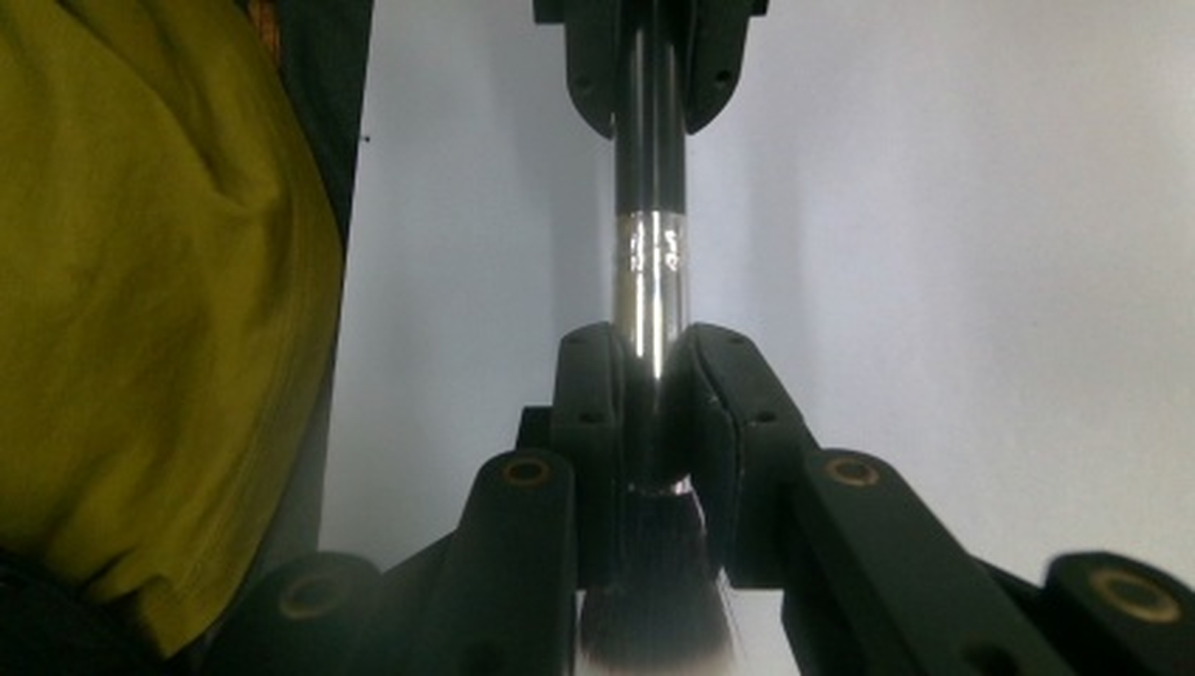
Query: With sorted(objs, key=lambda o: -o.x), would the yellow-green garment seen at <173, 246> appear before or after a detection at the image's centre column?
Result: after
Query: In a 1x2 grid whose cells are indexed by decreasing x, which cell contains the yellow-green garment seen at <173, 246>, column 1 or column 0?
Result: column 1
